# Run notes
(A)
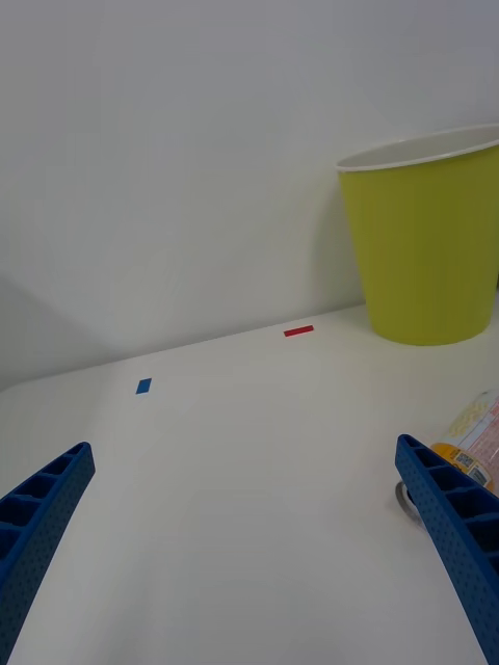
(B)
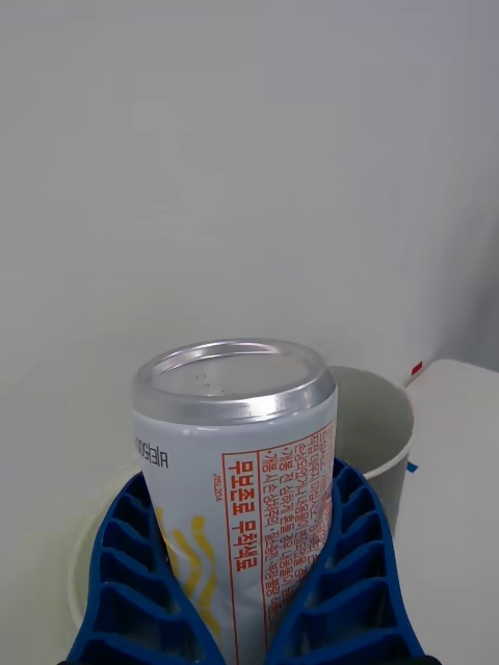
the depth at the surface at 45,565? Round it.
41 centimeters
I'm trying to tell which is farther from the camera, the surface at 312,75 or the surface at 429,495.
the surface at 429,495
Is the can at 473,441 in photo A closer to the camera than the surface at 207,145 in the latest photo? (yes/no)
yes
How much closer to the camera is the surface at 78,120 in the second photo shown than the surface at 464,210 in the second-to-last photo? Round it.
10 centimeters
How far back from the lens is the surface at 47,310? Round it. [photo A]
67 centimeters
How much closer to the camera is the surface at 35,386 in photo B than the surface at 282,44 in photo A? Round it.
15 centimeters
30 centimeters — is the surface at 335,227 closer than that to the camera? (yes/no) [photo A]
no
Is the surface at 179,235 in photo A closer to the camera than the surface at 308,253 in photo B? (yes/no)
no
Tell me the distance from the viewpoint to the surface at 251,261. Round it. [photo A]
64 centimeters
